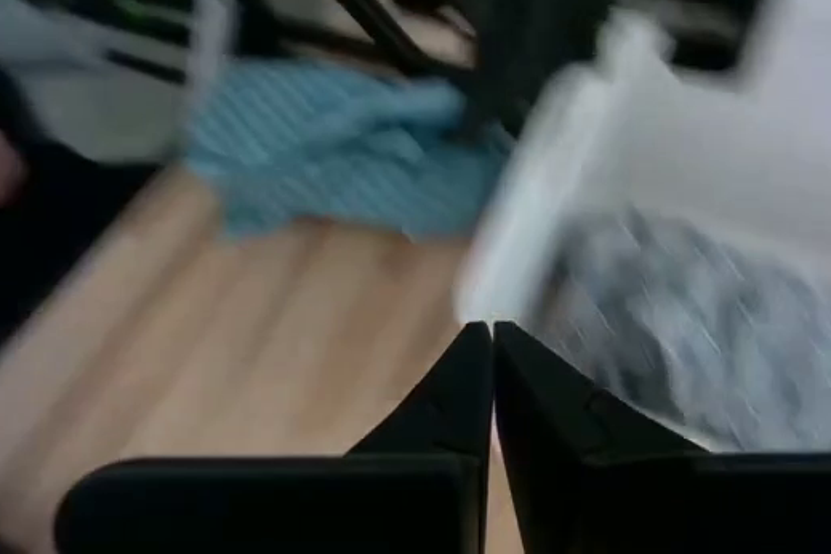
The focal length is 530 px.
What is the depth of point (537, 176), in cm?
21.9
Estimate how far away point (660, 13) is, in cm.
21.4
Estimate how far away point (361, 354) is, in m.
0.407
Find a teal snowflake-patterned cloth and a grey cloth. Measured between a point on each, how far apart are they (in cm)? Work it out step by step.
Teal snowflake-patterned cloth: pixel (319, 140), depth ≈ 41.2 cm
Grey cloth: pixel (793, 337), depth ≈ 39.2 cm
Difference in the image plane ≈ 39.3 cm
Depth difference = 41.2 - 39.2 = 2.0 cm
Total distance = √(difference in the image plane² + depth difference²) = √(39.3² + 2.0²) = 39.4 cm
